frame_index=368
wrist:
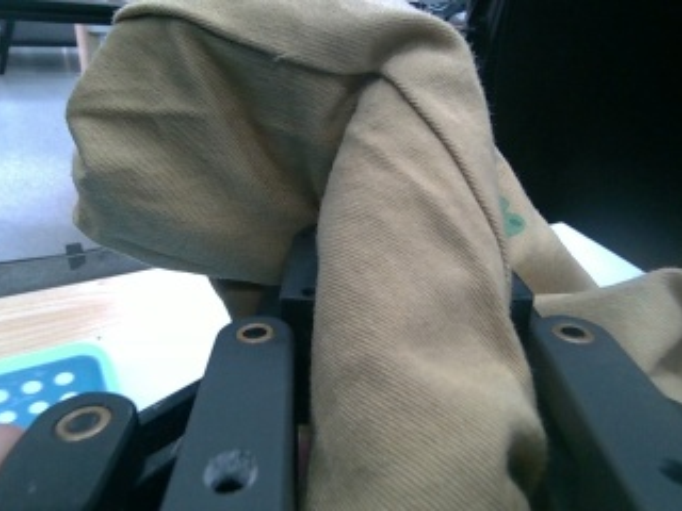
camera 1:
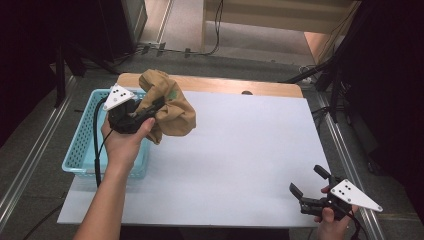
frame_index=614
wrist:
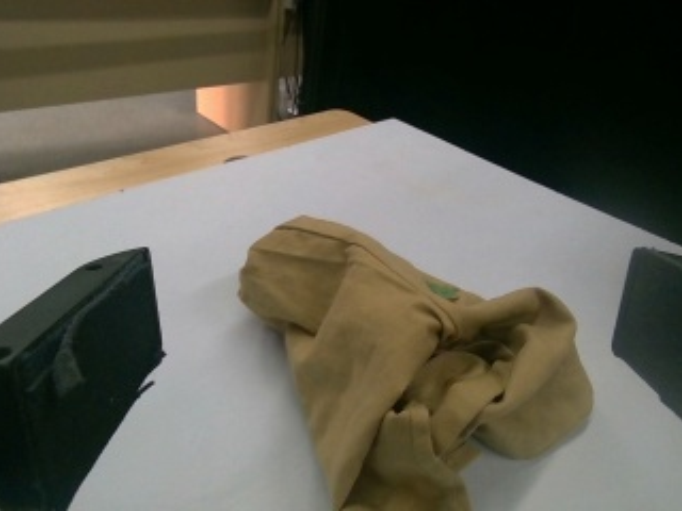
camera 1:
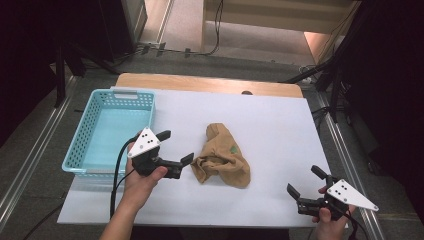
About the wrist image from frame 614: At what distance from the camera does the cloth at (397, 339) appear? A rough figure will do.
Looks like 20 cm.

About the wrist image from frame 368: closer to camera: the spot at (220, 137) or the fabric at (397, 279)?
The fabric at (397, 279) is nearer the lens.

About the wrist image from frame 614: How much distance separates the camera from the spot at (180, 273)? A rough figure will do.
It's roughly 34 cm from the lens.

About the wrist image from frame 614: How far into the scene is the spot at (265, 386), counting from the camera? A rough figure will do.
27 cm or so.

